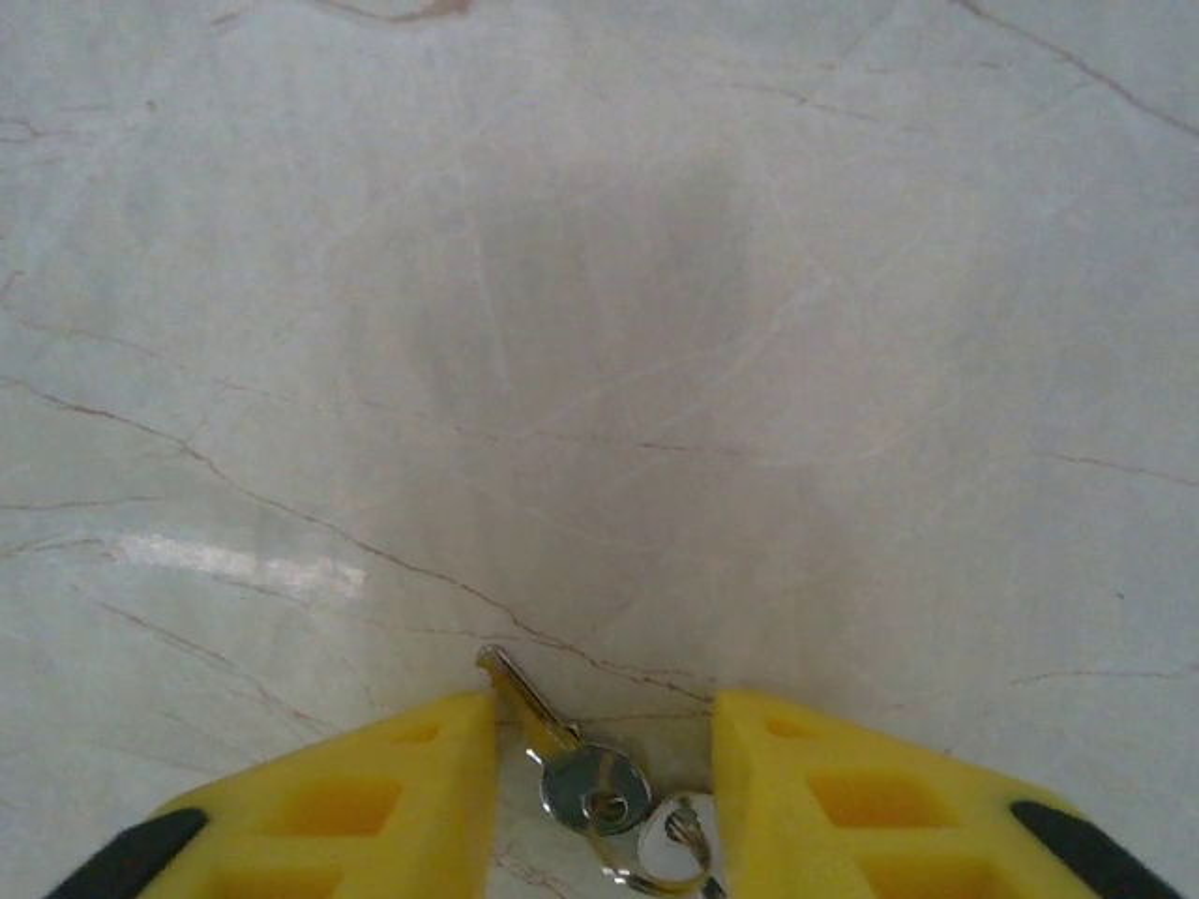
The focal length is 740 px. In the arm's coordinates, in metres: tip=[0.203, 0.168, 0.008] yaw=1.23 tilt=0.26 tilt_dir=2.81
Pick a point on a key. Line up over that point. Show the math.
Key: at (572, 763)
Spot straight below the gripper: (602, 729)
Error right in the image: about -0.004 m
Error up in the image: about -0.004 m
Image right, in the arm's axes = (cos(yaw), sin(yaw)) = (cos(1.23), sin(1.23)) = (0.334, 0.942)
Image up, in the arm's axes = (-sin(yaw), cos(yaw)) = (-0.942, 0.334)
Move = error right * image right + error up * image up = -0.004 * (0.334, 0.942) + (-0.004) * (-0.942, 0.334) = (0.002, -0.005) m
Target = tip + move = (0.203, 0.168) + (0.002, -0.005) = (0.205, 0.163) m
Distance to move = sqrt(0.002^2 + (-0.005)^2) = 0.005 m
Lined up before the move (within 0.02 m)? 0.005 < 0.02, so yes
